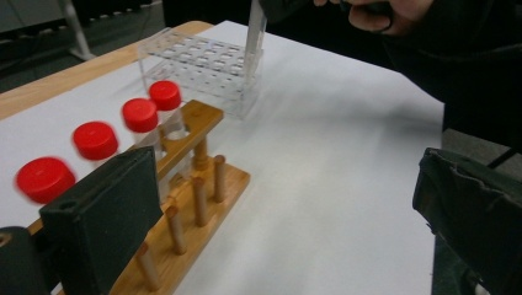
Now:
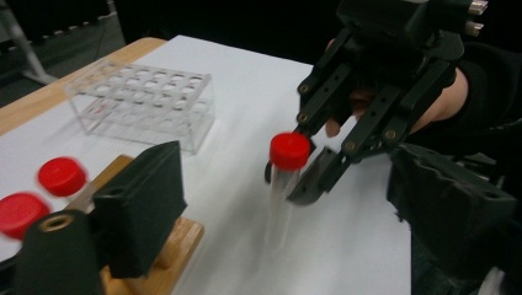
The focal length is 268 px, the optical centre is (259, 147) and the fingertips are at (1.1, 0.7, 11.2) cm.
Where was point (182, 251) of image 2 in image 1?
[232, 191]
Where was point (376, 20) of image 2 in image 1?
out of view
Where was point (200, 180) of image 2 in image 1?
[245, 141]
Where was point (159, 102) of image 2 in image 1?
[218, 67]
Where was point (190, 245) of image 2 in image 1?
[238, 187]
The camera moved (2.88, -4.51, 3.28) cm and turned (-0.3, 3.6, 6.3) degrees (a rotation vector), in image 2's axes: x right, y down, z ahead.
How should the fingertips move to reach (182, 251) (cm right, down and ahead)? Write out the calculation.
Match in image 1: (232, 191)
Lens distortion: small
With the camera's turn undone = (232, 191) rotated by (0.3, -3.6, -6.3) degrees = (220, 194)
Disparity in y = 194 - 251 = -57 px
Pixels from centre = 194 - 147 = 47 px
Depth = (focal length * move down - pixels from centre * move ahead) / disparity = (268 * (-4.51) - 47 * 3.28) / (-57) = (-1208.68 - 154.16) / (-57) = -1362.84 / (-57) = 23.9 cm
Right of the camera = (x - centre x) * depth / focal length = (182 - 259) * 23.9 / 268 = -6.9 cm
Down from the camera = (y - centre y) * depth / focal length = (251 - 147) * 23.9 / 268 = 9.3 cm
From the fingertips = (right, down, depth) - fingertips = (-6.9, 9.3, 23.9) - (1.1, 0.7, 11.2) = (-8.0, 8.6, 12.7) cm
Between the fingers? no
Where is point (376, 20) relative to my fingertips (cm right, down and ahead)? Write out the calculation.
Match in image 1: out of view, so can't triangulate
Depth by eye ≈ 14.1 cm
Right of the camera = (x - centre x) * depth / focal length = (376 - 259) * 14.1 / 268 = 6.2 cm
Down from the camera = (y - centre y) * depth / focal length = (20 - 147) * 14.1 / 268 = -6.7 cm
From the fingertips = (right, down, depth) - fingertips = (6.2, -6.7, 14.1) - (1.1, 0.7, 11.2) = (5.1, -7.4, 2.9) cm
Between the fingers? no
